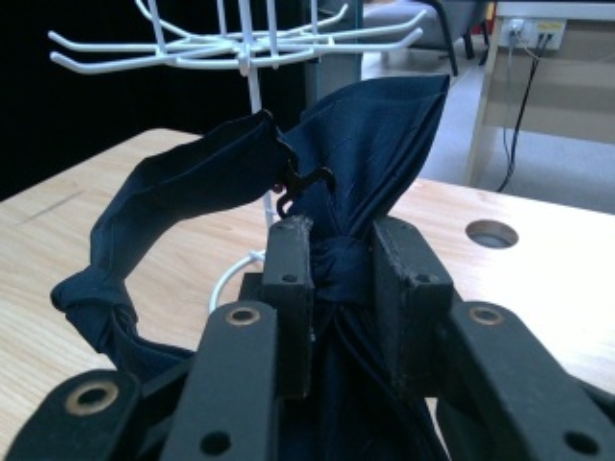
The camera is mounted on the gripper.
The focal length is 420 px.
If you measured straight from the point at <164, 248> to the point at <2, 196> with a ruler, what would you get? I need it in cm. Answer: 89.6 cm.
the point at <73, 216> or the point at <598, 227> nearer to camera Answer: The point at <598, 227>.
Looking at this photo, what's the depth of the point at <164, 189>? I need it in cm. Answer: 12.1 cm.
